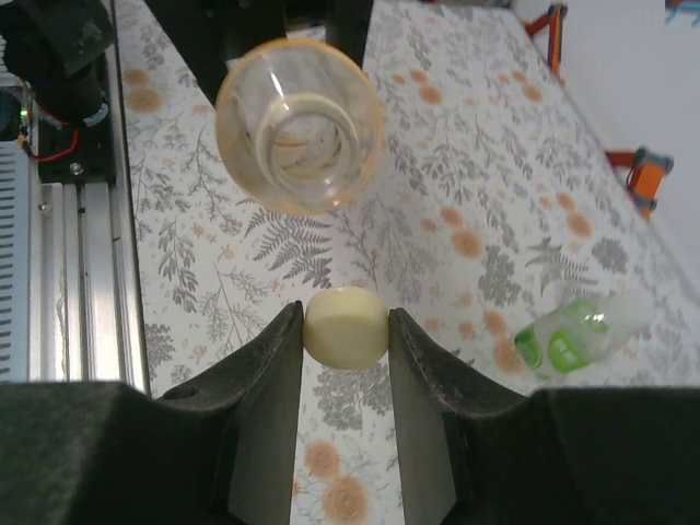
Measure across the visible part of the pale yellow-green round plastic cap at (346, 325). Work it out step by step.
Actual size ≈ 2.9 cm
Endpoints: (346, 287), (346, 370)
Apparent size = 370 − 287 = 83 px
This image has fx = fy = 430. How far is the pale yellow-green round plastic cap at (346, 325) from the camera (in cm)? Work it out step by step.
Distance = focal length × actual size / apparent size = 430 × 2.9 / 83 = 15.0 cm
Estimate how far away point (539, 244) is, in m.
0.578
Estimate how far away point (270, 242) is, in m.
0.478
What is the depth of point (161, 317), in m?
0.412
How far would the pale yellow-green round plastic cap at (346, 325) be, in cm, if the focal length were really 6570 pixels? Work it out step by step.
Distance = focal length × actual size / apparent size = 6570 × 2.9 / 83 = 229.6 cm
